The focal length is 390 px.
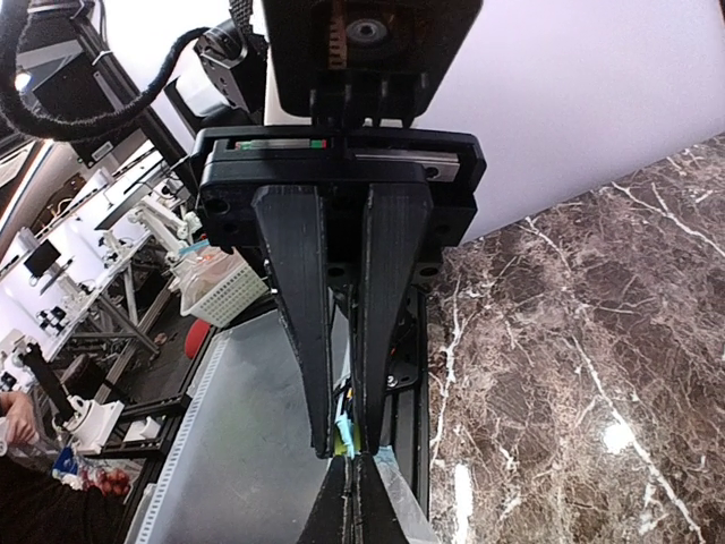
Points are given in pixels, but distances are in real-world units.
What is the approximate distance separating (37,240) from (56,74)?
303.8 cm

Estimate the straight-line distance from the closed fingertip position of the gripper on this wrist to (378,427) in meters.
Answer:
0.014

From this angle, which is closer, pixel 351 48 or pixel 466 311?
pixel 351 48

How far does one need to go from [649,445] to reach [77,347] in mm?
3756

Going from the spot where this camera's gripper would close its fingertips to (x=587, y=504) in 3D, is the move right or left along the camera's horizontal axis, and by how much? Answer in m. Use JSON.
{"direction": "right", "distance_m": 0.197}

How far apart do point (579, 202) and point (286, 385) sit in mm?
551

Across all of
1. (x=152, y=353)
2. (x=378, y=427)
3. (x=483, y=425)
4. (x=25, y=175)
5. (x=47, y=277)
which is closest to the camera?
(x=378, y=427)

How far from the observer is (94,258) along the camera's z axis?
3376 mm

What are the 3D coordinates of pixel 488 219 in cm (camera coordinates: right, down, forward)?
(23.3, -9.1, 62.9)

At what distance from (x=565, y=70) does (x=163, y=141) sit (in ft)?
2.212

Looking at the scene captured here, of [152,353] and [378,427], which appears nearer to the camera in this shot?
[378,427]

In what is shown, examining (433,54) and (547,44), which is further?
(547,44)

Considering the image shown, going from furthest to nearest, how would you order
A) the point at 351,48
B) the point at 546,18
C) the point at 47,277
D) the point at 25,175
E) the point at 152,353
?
1. the point at 25,175
2. the point at 152,353
3. the point at 47,277
4. the point at 546,18
5. the point at 351,48

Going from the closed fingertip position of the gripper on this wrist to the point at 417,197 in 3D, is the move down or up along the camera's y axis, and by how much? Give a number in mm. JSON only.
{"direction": "up", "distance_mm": 74}

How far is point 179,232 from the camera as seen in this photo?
118.5 cm

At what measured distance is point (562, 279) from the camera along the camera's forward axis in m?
0.448

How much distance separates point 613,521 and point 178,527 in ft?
1.836

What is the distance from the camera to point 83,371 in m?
2.187

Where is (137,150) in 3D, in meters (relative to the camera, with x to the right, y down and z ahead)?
(-2.449, -1.401, 3.830)

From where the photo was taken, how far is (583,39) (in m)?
0.440

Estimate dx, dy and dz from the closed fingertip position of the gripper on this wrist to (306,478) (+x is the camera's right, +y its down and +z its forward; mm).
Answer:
(-56, 200, 335)

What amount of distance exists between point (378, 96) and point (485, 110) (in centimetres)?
52.4

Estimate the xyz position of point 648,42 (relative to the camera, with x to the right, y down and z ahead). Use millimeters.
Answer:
(474, -367, 416)

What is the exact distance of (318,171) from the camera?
111 mm

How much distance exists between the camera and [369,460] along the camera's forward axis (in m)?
0.085

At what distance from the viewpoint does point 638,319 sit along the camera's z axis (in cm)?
34.0

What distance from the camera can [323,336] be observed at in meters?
0.103
